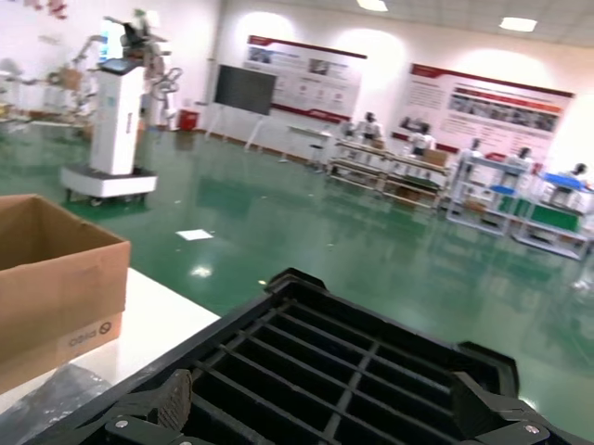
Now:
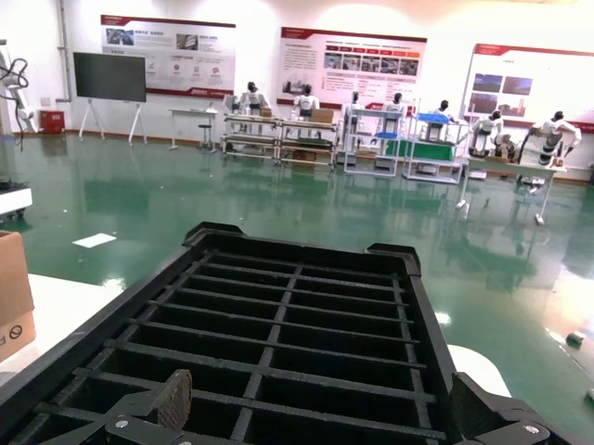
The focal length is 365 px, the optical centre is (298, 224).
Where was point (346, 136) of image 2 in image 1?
[456, 183]
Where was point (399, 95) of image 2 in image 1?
[527, 149]
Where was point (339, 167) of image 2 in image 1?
[442, 212]
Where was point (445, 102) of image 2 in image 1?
[581, 166]
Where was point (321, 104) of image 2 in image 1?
[437, 145]
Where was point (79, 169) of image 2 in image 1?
[198, 165]
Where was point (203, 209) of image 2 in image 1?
[296, 224]
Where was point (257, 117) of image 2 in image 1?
[368, 147]
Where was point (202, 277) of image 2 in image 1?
[275, 330]
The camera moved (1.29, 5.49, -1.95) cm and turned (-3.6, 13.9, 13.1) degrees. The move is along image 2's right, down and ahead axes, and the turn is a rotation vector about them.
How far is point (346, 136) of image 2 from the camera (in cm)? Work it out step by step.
Match in image 1: (456, 183)
Lens distortion: small
With the camera's turn undone = (456, 183) rotated by (3.6, -13.9, -13.1) degrees = (346, 140)
Disparity in y = 140 − 136 = 4 px, too small to triangulate
Depth ≈ 582.5 cm
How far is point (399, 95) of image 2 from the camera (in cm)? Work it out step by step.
Match in image 1: (527, 149)
Lens distortion: small
With the camera's turn undone = (527, 149) rotated by (3.6, -13.9, -13.1) degrees = (399, 98)
Disparity in y = 98 − 95 = 3 px, too small to triangulate
Depth ≈ 580.6 cm
